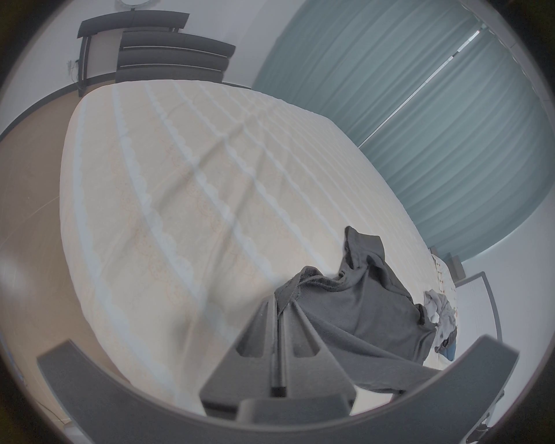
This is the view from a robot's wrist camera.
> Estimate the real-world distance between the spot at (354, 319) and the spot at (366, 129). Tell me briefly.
Close to 1.591 metres.
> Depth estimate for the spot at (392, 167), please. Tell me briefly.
1.150 metres from the camera.
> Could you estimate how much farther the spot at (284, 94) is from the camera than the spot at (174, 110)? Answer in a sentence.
It's 1.255 metres deeper.
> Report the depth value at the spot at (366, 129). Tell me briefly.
1.153 metres, roughly.
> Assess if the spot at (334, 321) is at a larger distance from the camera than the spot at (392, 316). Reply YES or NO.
NO
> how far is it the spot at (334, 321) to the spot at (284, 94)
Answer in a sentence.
I'd say 2.100 metres.
